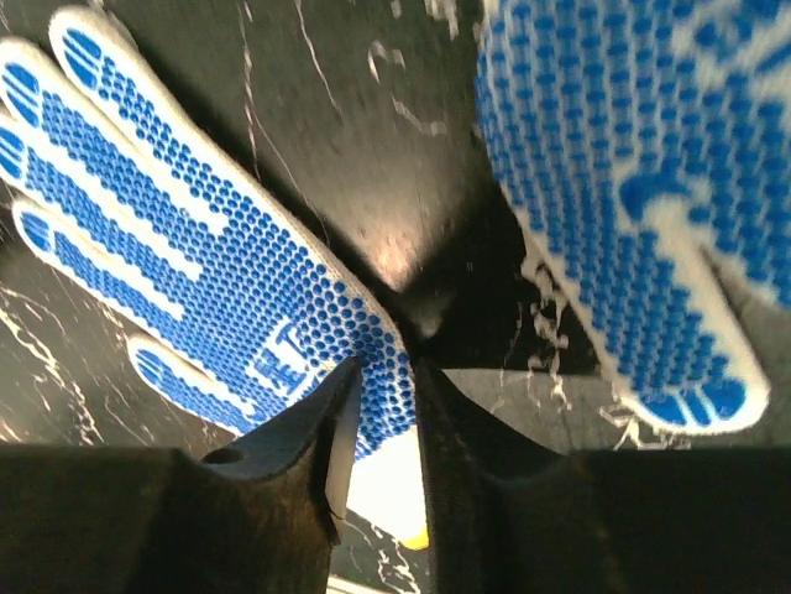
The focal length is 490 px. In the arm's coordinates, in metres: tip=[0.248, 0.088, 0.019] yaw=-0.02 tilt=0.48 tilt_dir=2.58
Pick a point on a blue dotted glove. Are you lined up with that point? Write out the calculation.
Blue dotted glove: at (211, 285)
Spot straight below the gripper: (389, 365)
Offset right in the picture ≈ -0.066 m
Offset up in the picture ≈ 0.012 m
Picture right, in the arm's axes = (cos(yaw), sin(yaw)) = (cos(-0.02), sin(-0.02)) = (1.000, -0.020)
Picture up, in the arm's axes = (-sin(yaw), cos(yaw)) = (0.020, 1.000)
Move = offset right × picture right + offset up × picture up = -0.066 × (1.000, -0.020) + 0.012 × (0.020, 1.000) = (-0.066, 0.013) m
Target = tip + move = (0.248, 0.088) + (-0.066, 0.013) = (0.182, 0.101) m
Length of the move = √((-0.066)² + 0.013²) = 0.067 m
Lined up (within 0.02 m)? 0.067 ≥ 0.02, so no
